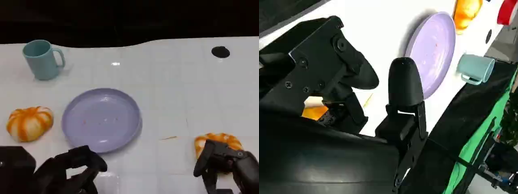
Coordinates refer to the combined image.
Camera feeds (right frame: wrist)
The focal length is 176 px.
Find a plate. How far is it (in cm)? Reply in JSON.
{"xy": [433, 49], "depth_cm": 41.0}
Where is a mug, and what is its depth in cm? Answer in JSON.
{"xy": [476, 69], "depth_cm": 54.4}
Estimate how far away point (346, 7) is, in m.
0.21
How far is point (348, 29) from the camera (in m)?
0.23
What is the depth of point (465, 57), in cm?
56.7
